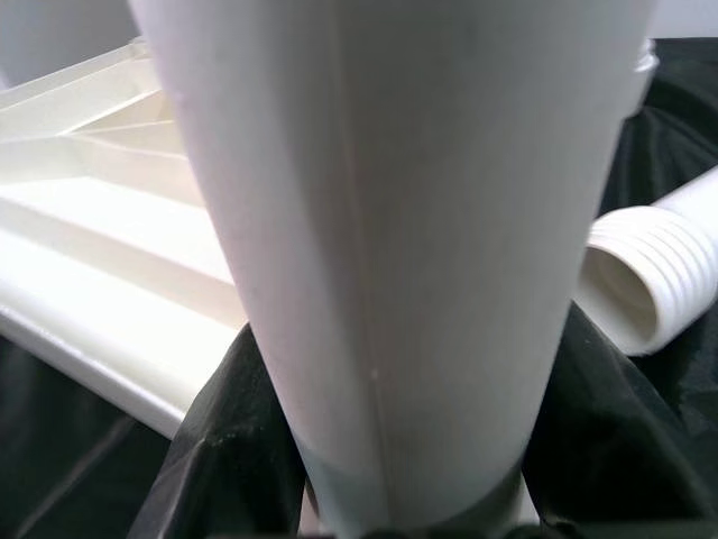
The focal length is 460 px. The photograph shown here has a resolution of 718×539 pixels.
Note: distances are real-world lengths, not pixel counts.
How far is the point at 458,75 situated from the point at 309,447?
0.050 meters

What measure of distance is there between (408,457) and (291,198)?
34mm

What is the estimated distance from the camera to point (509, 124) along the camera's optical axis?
4.3cm

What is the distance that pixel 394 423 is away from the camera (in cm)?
5.3

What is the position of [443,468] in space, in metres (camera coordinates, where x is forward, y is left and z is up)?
(0.056, -0.011, -0.026)

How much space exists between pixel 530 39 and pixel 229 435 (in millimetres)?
54

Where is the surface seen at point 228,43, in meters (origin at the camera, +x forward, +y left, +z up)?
(0.040, 0.012, 0.020)

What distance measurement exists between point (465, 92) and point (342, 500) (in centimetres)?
5.6

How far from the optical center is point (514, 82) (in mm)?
41

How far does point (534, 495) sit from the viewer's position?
64 mm

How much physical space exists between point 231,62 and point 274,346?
0.032 meters

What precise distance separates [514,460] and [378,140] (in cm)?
4.7

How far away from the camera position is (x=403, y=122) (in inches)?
1.64

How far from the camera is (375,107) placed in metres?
0.041

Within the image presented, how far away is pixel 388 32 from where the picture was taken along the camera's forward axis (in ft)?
0.122

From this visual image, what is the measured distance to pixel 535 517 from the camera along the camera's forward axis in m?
0.071

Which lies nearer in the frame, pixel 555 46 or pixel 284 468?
pixel 555 46

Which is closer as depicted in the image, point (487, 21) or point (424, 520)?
point (487, 21)

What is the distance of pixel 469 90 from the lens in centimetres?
4.1

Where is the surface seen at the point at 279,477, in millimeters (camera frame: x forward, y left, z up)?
(61, 11, -29)
